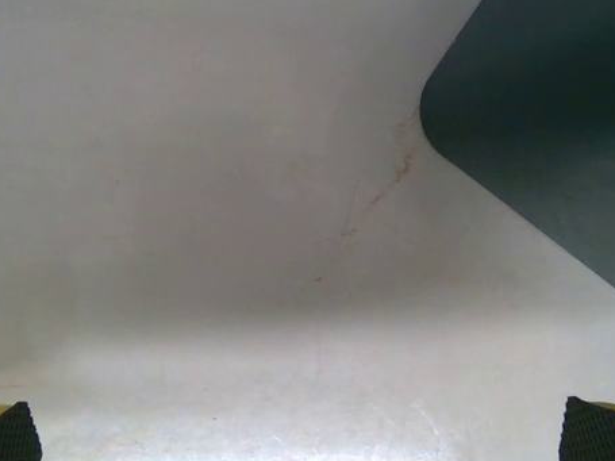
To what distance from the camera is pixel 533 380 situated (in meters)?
0.135

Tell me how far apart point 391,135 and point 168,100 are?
1.91 inches

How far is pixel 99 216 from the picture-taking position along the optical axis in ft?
0.353

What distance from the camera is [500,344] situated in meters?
0.132

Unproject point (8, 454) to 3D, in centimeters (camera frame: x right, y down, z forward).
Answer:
(-4.9, 3.7, 8.4)

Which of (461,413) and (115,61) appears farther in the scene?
(461,413)

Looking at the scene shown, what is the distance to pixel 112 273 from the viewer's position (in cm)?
11.0

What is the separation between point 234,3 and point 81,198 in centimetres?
5.1

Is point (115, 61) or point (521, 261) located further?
point (521, 261)

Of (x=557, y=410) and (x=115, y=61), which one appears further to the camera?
(x=557, y=410)

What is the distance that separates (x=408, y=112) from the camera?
4.68 inches

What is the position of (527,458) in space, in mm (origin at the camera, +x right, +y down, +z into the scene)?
(57, 59, 138)

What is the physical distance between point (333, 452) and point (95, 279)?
68 millimetres

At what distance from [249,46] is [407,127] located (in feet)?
0.127

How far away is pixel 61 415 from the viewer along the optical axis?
0.366ft

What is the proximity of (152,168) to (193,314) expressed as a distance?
1.28 inches

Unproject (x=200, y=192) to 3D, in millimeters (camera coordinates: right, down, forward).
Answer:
(-23, -8, 112)

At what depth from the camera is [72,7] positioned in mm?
102

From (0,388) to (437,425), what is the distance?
0.328ft

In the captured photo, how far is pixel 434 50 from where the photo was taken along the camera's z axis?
118 millimetres

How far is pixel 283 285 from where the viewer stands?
0.388ft
